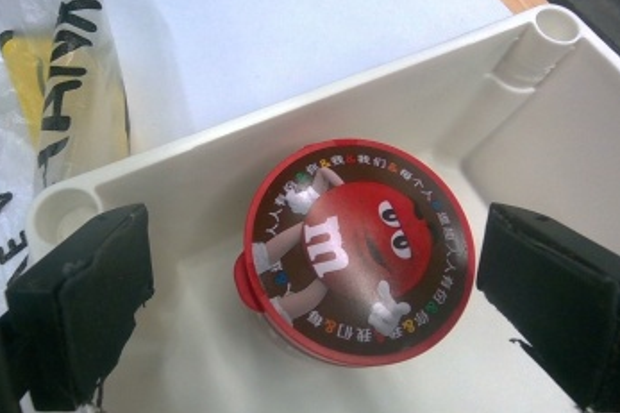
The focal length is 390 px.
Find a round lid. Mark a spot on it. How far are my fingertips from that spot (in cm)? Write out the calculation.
Where the fingertips would meet: at (312, 222), depth: about 11.2 cm
Round lid: at (354, 267), depth: about 10.1 cm
Ahead = object depth - fingertip depth = 10.1 - 11.2 = -1.1 cm
Right of the fingertips: about 1.0 cm
Down from the fingertips: about 1.1 cm
Distance = sqrt(ahead^2 + right^2 + down^2) = sqrt((-1.1)^2 + 1.0^2 + 1.1^2) = 1.8 cm
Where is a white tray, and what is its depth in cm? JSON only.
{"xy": [536, 136], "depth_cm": 16.3}
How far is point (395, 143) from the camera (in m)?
0.173
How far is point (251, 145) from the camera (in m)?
0.120
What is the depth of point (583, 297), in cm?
6.5
